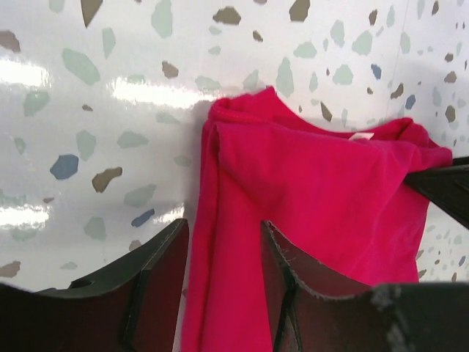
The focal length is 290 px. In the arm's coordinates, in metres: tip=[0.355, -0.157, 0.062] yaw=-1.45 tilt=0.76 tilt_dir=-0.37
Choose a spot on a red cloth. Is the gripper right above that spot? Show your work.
Red cloth: at (331, 190)
Spot straight below the gripper: (201, 206)
Error right in the image ≈ 0.086 m
Error up in the image ≈ 0.008 m
Image right, in the arm's axes = (cos(yaw), sin(yaw)) = (cos(-1.45), sin(-1.45)) = (0.121, -0.993)
Image up, in the arm's axes = (-sin(yaw), cos(yaw)) = (0.993, 0.121)
Move = error right × image right + error up × image up = 0.086 × (0.121, -0.993) + 0.008 × (0.993, 0.121) = (0.018, -0.084) m
Goal = tip + move = (0.355, -0.157) + (0.018, -0.084) = (0.373, -0.241) m
Distance to move = √(0.018² + (-0.084)²) = 0.086 m
Lined up (within 0.02 m)? 0.086 ≥ 0.02, so no
